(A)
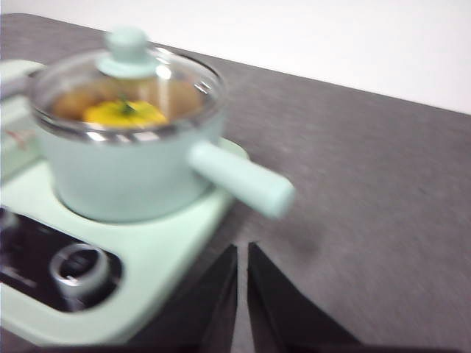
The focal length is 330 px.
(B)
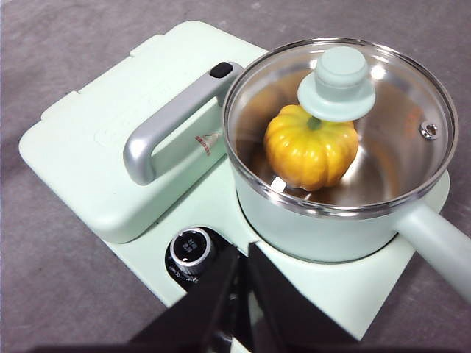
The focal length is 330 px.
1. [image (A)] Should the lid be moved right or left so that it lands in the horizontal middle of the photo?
right
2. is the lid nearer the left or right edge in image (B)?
right
